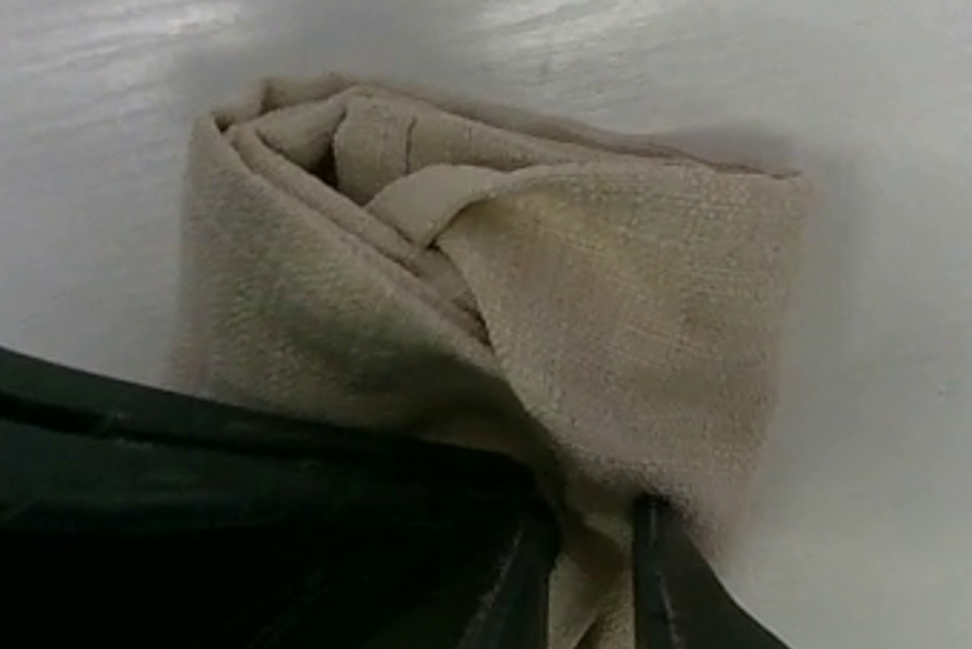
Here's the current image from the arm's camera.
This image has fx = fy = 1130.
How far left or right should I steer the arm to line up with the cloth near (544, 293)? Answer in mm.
5 mm left
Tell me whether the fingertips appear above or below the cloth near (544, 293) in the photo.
below
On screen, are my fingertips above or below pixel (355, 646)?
above
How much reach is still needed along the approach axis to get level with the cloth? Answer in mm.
~19 mm
